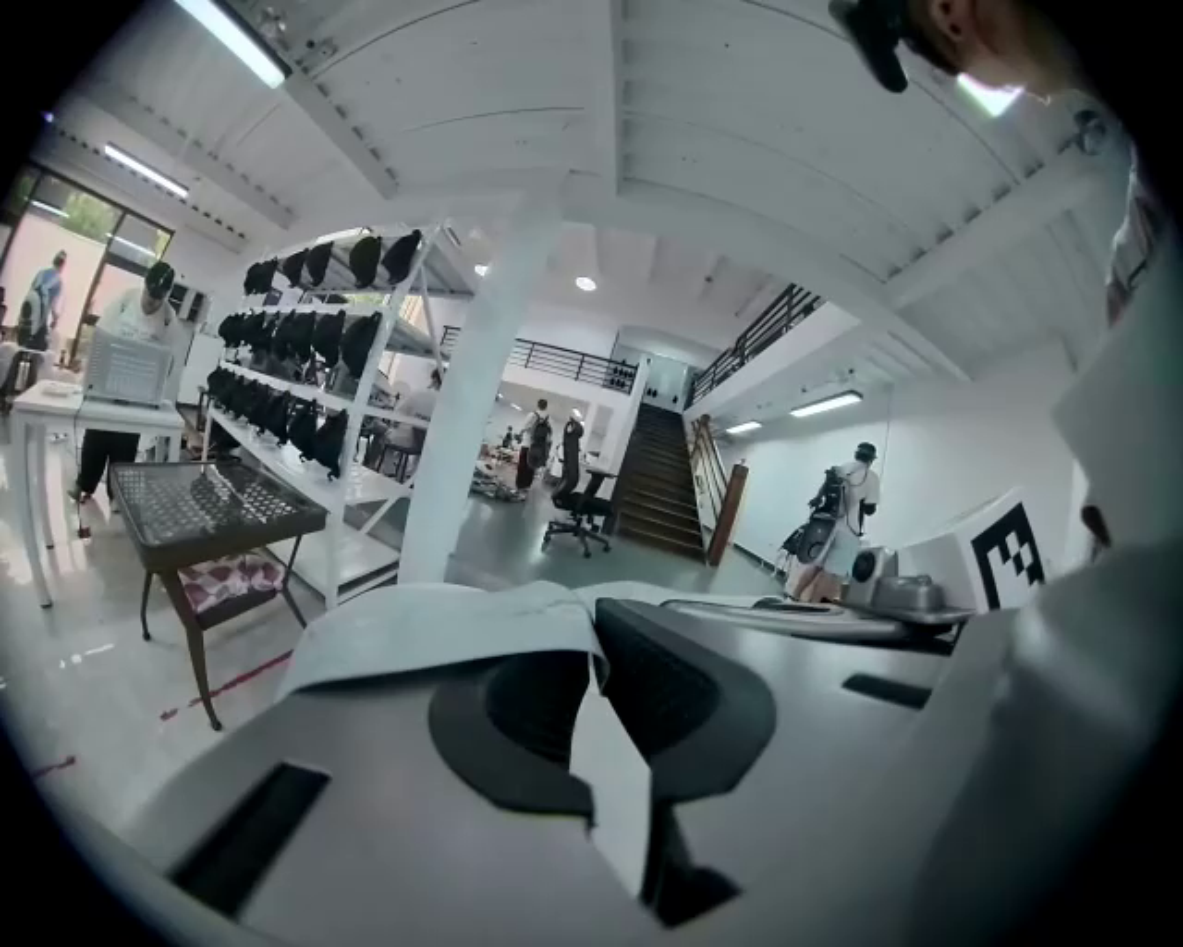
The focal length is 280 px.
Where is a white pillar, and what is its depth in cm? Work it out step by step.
Pixel: (483, 407)
Opposite edges: (444, 382), (493, 398)
Apparent size = sqrt((493 - 444)^2 + (398 - 382)^2) = 52 px
Actual size: about 27.2 cm
Depth = focal length * actual size / apparent size = 280 * 27.2 / 52 = 146.5 cm
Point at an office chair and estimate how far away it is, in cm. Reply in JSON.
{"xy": [583, 509], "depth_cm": 241.5}
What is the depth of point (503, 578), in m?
1.514
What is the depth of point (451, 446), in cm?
137.0
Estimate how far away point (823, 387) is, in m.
2.781
